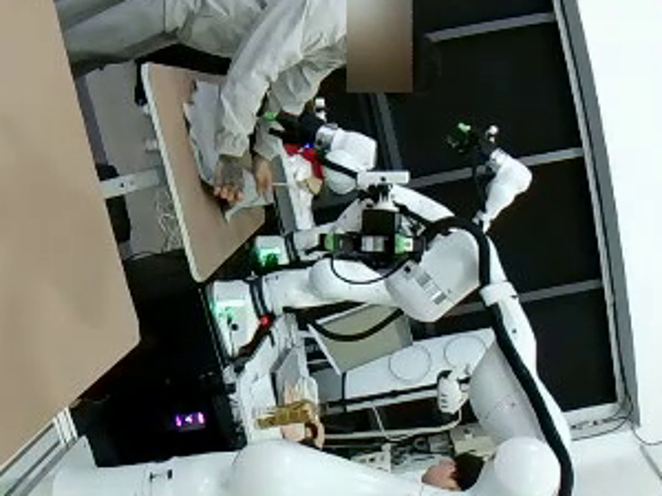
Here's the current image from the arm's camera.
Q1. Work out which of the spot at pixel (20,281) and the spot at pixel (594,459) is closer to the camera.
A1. the spot at pixel (20,281)

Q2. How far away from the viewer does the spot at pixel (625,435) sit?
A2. 4.95 meters

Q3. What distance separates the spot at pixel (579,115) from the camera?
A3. 4.76 meters

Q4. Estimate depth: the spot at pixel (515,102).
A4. 4.83 meters

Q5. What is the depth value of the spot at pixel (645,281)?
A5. 4.71 meters

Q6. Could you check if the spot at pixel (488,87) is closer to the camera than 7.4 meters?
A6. yep

